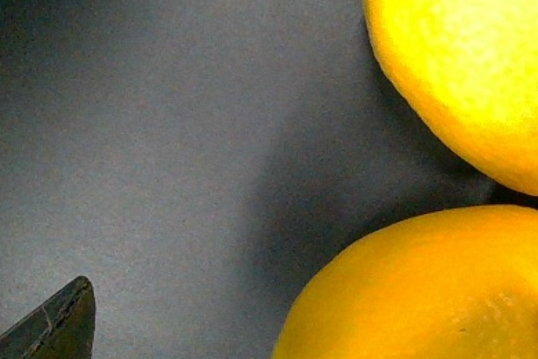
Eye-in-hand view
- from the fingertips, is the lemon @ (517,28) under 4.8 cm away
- No.
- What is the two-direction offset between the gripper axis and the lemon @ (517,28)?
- Right by 3.8 cm, up by 4.2 cm.
